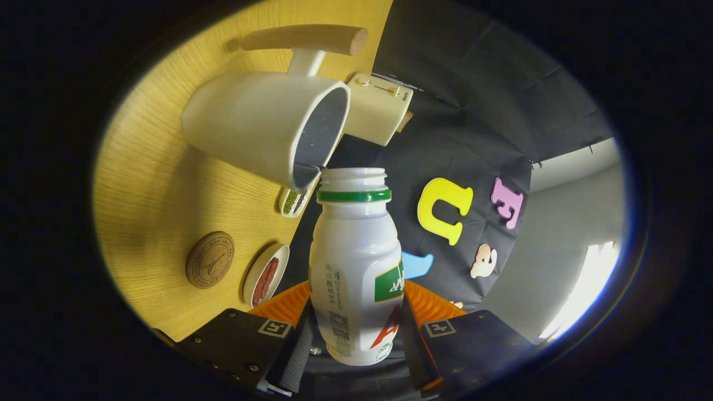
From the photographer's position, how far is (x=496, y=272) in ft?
2.921

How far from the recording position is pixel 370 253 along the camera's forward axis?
0.280ft

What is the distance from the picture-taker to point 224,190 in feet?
0.577

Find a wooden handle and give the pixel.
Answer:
(306, 39)

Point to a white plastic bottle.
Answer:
[355, 267]

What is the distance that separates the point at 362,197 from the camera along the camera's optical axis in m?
0.086

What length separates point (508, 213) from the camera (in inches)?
36.22

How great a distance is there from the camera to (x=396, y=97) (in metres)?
0.386

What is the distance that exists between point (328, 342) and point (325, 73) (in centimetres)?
40.8

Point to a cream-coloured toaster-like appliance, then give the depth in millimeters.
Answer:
[375, 108], 392 millimeters

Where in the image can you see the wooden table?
(151,195)

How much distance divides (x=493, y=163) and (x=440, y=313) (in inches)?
48.32

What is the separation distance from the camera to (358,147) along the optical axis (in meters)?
0.781

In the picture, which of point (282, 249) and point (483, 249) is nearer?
point (282, 249)

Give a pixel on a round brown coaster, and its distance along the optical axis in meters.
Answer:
(210, 259), 0.174 meters

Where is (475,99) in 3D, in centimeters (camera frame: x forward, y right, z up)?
(75.7, 70.8, 75.9)

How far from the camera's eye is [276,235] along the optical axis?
48.7cm

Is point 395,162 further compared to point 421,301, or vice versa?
point 395,162

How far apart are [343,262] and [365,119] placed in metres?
0.475

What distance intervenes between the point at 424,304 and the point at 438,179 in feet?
2.798

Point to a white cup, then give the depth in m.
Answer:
(267, 126), 0.075 m

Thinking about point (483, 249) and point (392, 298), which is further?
point (483, 249)

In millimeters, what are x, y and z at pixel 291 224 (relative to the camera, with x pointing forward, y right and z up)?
(603, -240, -67)
